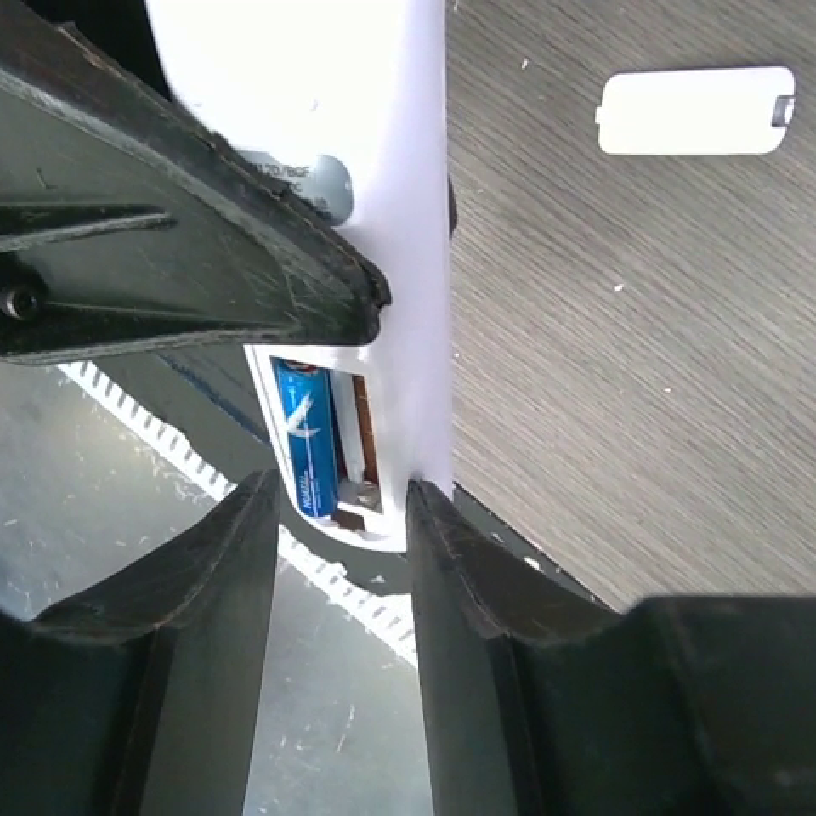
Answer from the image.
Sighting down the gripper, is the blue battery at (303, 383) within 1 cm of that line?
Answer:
No
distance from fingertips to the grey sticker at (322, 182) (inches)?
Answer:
About 2.9 in.
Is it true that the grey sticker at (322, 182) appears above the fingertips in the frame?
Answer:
Yes.
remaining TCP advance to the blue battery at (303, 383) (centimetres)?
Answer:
Looks like 0.8 cm.
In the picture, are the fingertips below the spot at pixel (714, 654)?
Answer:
No.
